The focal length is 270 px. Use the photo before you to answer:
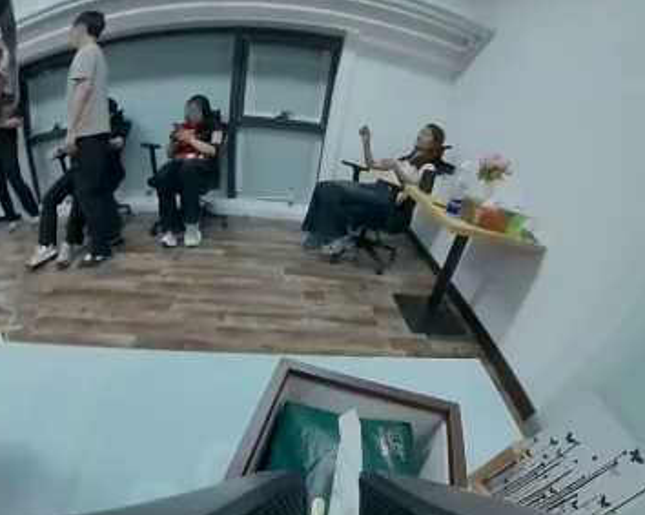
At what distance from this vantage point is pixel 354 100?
8.056 ft

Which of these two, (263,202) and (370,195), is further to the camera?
(263,202)

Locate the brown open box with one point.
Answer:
(272, 408)

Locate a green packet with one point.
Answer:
[381,443]

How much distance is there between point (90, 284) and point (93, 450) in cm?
170.7

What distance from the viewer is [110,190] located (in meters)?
1.755

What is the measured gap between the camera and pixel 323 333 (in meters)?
1.482

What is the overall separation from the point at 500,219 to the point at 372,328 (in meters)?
0.909

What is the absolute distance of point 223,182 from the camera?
2.759 meters

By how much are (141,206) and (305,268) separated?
6.170 feet

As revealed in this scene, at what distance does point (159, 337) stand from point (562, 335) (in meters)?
2.046

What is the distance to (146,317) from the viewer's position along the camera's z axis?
4.516 feet

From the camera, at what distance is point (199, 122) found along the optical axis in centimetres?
221.9

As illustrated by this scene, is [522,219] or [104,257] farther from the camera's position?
[104,257]

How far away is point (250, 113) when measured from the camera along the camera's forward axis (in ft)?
8.704

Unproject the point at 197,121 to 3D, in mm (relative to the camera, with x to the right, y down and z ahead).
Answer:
(-1027, -1181, 2213)

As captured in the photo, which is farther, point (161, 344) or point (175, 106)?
point (175, 106)

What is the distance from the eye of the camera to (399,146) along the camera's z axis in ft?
8.530

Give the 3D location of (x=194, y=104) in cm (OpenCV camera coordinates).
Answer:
(-104.1, -130.5, 215.3)
